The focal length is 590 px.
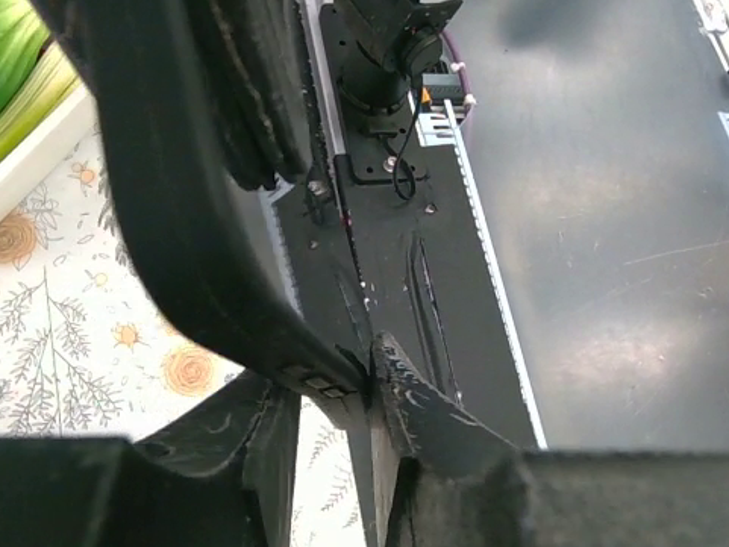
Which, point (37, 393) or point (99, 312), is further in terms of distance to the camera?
point (99, 312)

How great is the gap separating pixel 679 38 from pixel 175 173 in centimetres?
81.7

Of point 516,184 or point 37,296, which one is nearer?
point 37,296

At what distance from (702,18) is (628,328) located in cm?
45.6

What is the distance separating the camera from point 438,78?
23.33 inches

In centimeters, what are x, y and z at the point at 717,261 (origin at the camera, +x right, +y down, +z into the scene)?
(35.6, -1.2, 60.5)

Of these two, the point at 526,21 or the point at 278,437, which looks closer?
the point at 278,437

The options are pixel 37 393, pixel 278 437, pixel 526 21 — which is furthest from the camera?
pixel 526 21

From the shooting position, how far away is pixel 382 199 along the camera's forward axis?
1.722ft

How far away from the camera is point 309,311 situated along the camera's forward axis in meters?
0.48

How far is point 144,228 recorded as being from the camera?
6.0 centimetres

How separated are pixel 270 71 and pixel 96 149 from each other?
0.45 m

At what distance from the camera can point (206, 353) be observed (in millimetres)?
440

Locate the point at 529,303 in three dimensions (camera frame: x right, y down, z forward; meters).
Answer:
(0.146, 0.027, 0.529)

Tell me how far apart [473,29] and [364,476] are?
47.0 centimetres

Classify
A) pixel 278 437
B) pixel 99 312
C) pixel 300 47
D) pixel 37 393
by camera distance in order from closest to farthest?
pixel 278 437
pixel 37 393
pixel 99 312
pixel 300 47

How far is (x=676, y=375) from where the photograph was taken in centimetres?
54.3

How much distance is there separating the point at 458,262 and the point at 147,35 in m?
0.47

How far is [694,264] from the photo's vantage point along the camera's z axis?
596 mm

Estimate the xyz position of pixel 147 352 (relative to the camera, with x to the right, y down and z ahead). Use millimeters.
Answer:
(-160, 58, 429)

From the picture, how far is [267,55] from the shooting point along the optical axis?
0.262 feet

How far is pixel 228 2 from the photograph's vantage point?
0.246 feet
